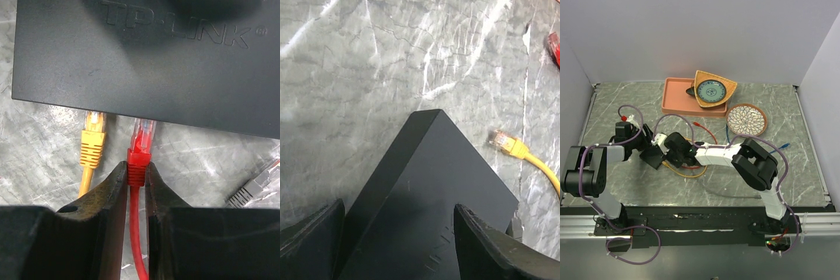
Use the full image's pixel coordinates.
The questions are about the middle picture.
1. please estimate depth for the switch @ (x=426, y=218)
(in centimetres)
roughly 15.6 cm
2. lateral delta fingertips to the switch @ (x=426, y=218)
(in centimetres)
right by 1.5 cm
